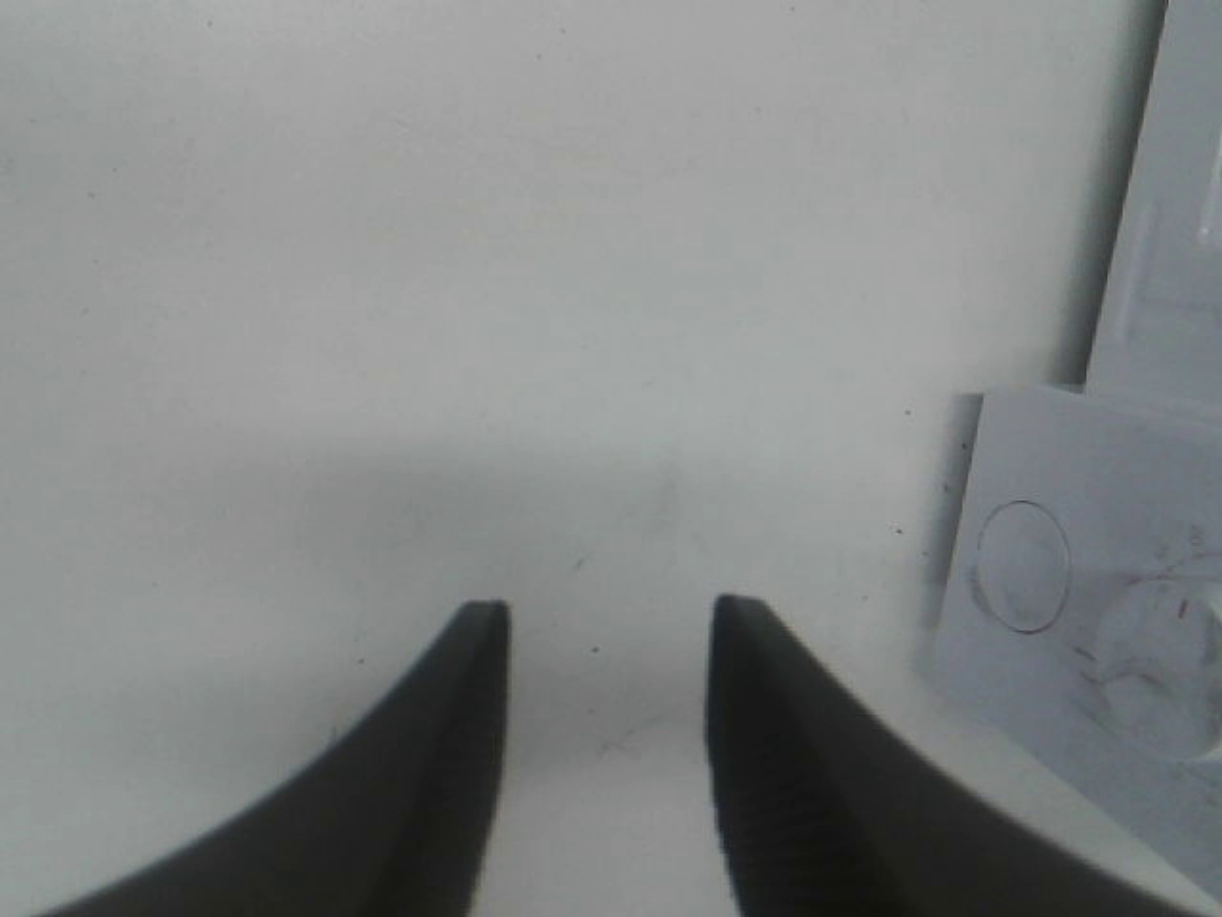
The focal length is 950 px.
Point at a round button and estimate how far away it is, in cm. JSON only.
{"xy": [1020, 549], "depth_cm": 26.6}
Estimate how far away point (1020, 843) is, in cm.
6.9
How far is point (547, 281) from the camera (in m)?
0.260
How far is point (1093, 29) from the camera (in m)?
0.291
